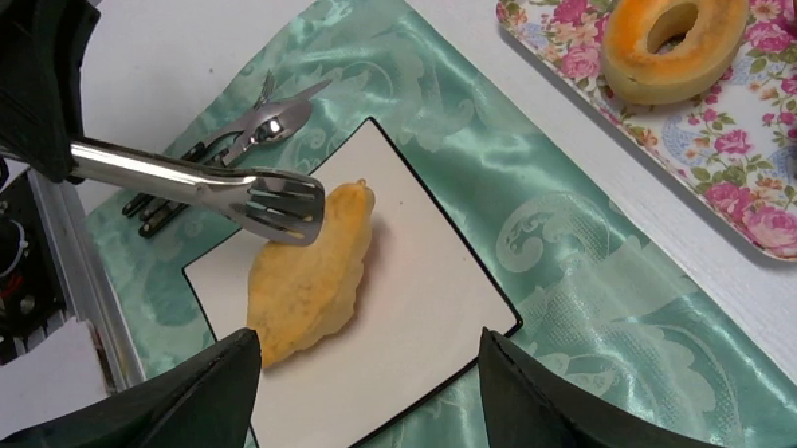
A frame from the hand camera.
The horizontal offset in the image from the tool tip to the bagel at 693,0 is 20.1 centimeters right.
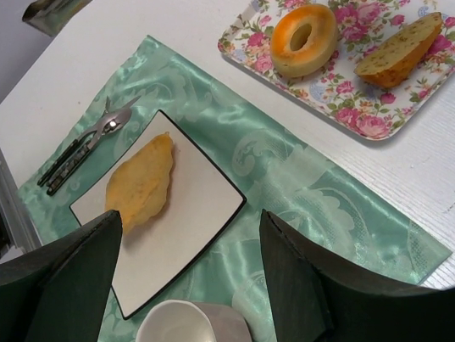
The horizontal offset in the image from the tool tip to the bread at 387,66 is 19.6 centimeters right.
